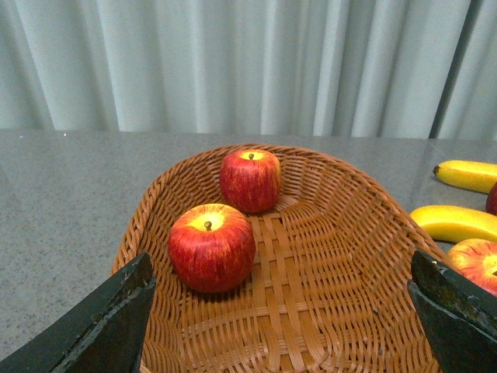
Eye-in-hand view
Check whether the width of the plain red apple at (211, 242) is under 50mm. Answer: no
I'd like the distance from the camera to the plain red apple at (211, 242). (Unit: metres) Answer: 0.234m
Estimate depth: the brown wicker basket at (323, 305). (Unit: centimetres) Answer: 25.5cm
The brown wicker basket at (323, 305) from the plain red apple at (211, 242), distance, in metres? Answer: 0.107m
